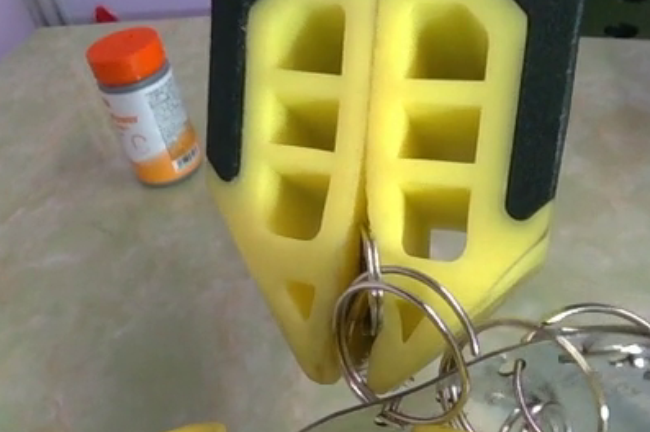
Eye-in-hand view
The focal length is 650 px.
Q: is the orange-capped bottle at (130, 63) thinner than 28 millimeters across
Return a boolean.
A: false
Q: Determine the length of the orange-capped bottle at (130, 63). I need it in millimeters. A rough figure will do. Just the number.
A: 115
